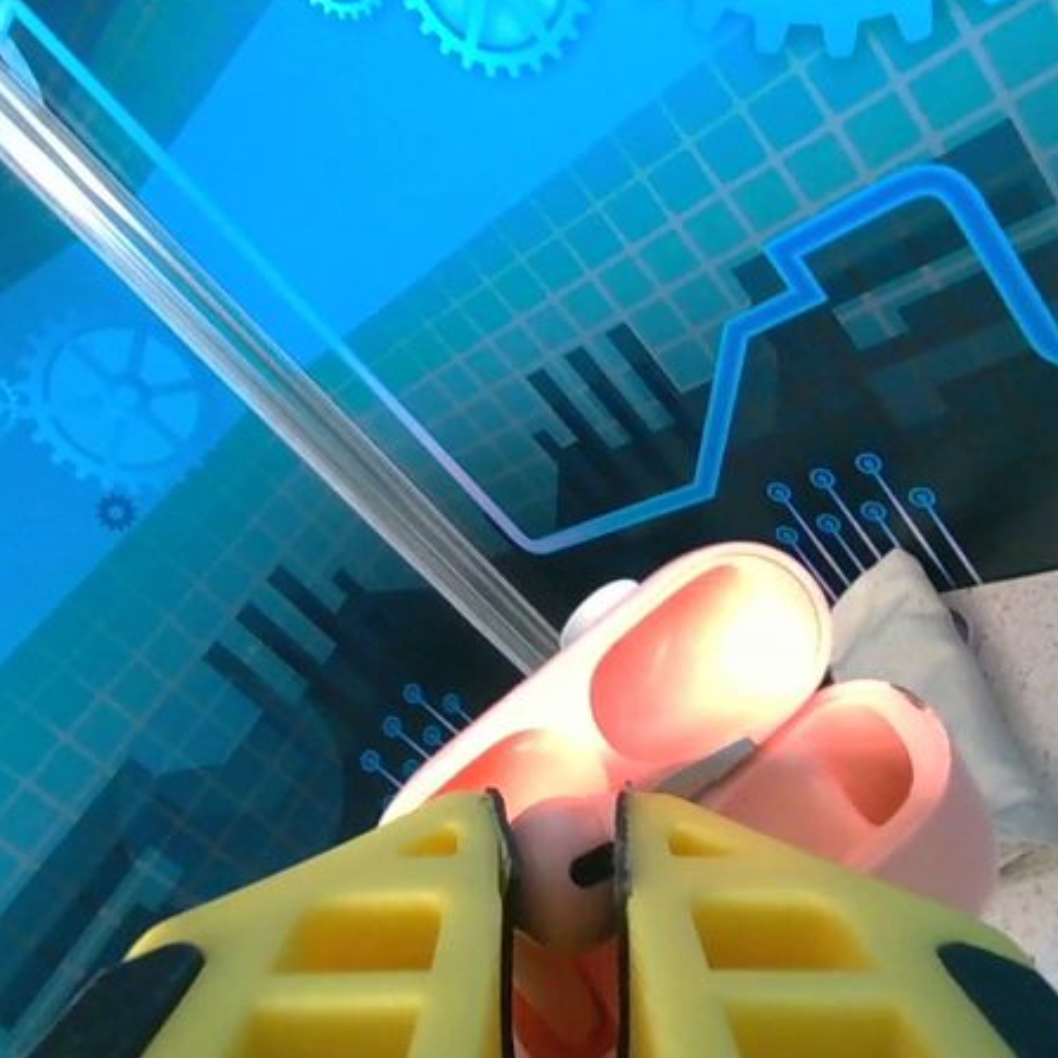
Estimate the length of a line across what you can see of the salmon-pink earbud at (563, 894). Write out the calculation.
True size ≈ 1.3 cm
Edges: (561, 799), (565, 951)
Size in the image = √((565 − 561)² + (951 − 799)²) = 152 px
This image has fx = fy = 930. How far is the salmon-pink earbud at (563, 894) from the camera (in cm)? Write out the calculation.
Depth = focal length × true size ÷ size in the image = 930 × 1.3 ÷ 152 = 8.0 cm
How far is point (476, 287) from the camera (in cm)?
67.9
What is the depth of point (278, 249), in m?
0.738
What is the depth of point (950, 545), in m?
0.650
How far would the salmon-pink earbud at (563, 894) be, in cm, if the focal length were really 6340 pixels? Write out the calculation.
Depth = focal length × true size ÷ size in the image = 6340 × 1.3 ÷ 152 = 54.2 cm
